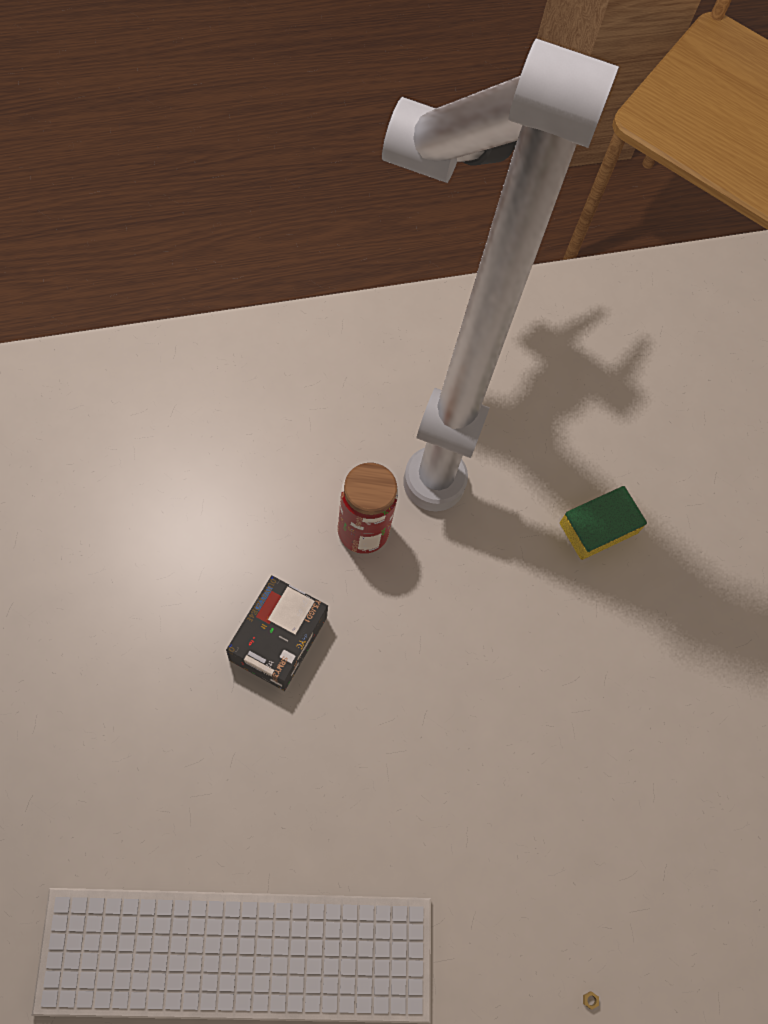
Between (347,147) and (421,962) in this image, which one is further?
(347,147)

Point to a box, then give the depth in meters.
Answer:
(277, 632), 1.227 meters

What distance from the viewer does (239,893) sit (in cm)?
115.7

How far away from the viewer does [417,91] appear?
8.576ft

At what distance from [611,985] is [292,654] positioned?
52.9 centimetres

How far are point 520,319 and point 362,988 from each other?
91.7 cm

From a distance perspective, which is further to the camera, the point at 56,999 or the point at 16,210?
the point at 16,210

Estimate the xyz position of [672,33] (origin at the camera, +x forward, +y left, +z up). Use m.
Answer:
(2.207, -0.628, 1.042)

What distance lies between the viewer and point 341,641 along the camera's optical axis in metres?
1.288

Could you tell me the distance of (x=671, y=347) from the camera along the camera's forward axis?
4.894 ft

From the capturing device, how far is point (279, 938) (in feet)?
3.746

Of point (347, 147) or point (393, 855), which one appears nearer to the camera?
point (393, 855)

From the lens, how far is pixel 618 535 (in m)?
1.331

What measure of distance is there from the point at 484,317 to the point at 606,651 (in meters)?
0.512

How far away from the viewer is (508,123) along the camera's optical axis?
863 millimetres

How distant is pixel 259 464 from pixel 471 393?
14.54 inches

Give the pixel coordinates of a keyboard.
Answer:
[234, 956]

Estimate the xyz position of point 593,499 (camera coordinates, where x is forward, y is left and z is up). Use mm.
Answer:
(1347, -279, 17)

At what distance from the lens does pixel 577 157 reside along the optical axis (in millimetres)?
2529
